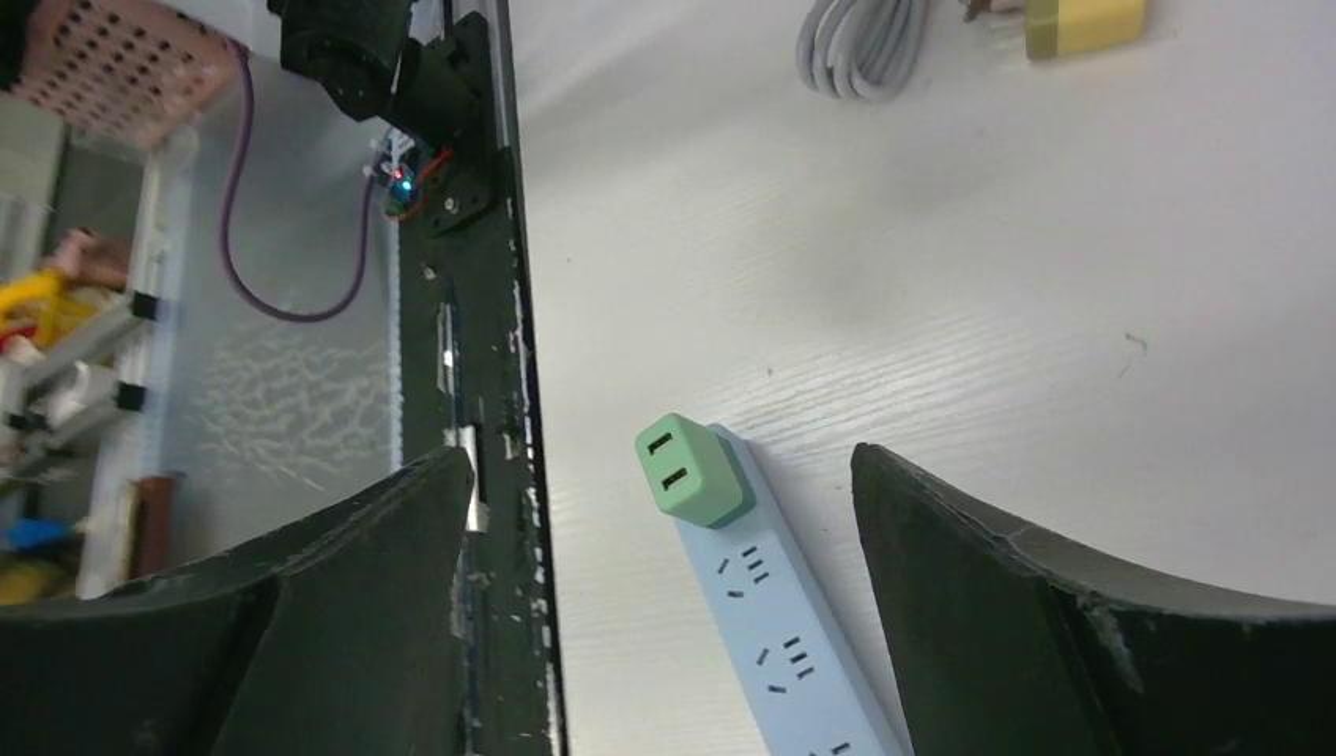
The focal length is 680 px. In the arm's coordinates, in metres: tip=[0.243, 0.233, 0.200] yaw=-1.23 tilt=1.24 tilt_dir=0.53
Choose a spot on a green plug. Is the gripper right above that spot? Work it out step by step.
Green plug: at (698, 484)
Spot straight below the gripper: (860, 528)
Error right in the picture: about -0.047 m
Error up in the picture: about 0.014 m
Picture right, in the arm's axes = (cos(yaw), sin(yaw)) = (cos(-1.23), sin(-1.23)) = (0.334, -0.942)
Picture up, in the arm's axes = (-sin(yaw), cos(yaw)) = (0.942, 0.334)
Move = error right * picture right + error up * picture up = -0.047 * (0.334, -0.942) + 0.014 * (0.942, 0.334) = (-0.003, 0.049) m
New position = tip + move = (0.243, 0.233) + (-0.003, 0.049) = (0.240, 0.282) m
Length of the move = sqrt((-0.003)^2 + 0.049^2) = 0.049 m
Lined up (within 0.02 m)? 0.049 >= 0.02, so no
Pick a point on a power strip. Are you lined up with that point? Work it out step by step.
Power strip: at (813, 704)
Spot straight below the gripper: (860, 528)
Error right in the picture: about -0.017 m
Error up in the picture: about -0.071 m
Picture right, in the arm's axes = (cos(yaw), sin(yaw)) = (cos(-1.23), sin(-1.23)) = (0.334, -0.942)
Picture up, in the arm's axes = (-sin(yaw), cos(yaw)) = (0.942, 0.334)
Move = error right * picture right + error up * picture up = -0.017 * (0.334, -0.942) + (-0.071) * (0.942, 0.334) = (-0.073, -0.008) m
New position = tip + move = (0.243, 0.233) + (-0.073, -0.008) = (0.170, 0.225) m
Length of the move = sqrt((-0.073)^2 + (-0.008)^2) = 0.073 m
Lined up (within 0.02 m)? 0.073 >= 0.02, so no
